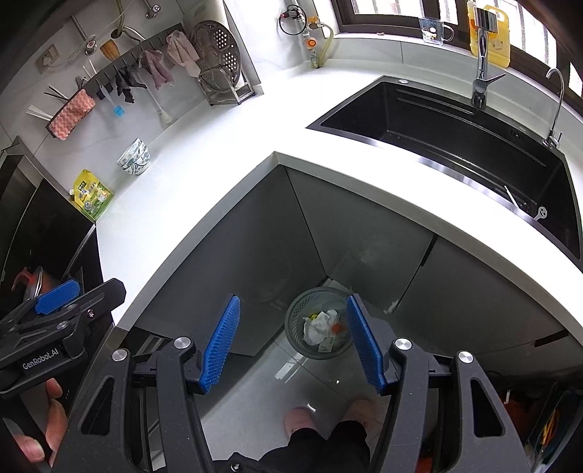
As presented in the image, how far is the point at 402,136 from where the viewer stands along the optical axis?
0.645 metres

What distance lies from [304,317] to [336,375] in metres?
0.311

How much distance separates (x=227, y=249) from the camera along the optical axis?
0.484 m

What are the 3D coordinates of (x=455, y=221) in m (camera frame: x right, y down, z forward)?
(0.225, -0.037, 0.250)

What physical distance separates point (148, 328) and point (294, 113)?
630mm

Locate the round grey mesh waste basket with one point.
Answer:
(297,320)

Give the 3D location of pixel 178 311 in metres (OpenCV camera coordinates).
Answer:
(-0.265, 0.148, 0.456)

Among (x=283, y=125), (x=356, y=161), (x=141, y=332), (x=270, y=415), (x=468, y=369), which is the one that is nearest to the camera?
(x=468, y=369)

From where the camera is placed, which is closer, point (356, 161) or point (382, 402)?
point (356, 161)

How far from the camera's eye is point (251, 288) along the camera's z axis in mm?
641

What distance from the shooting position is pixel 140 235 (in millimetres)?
429

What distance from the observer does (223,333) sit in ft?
0.297

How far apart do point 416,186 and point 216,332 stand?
33.2cm

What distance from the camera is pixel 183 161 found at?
0.545 meters

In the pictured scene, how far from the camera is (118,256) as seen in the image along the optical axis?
424 mm

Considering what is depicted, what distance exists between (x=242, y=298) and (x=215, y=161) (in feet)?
1.256

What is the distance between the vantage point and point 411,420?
0.041m

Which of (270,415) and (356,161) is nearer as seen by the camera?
(356,161)
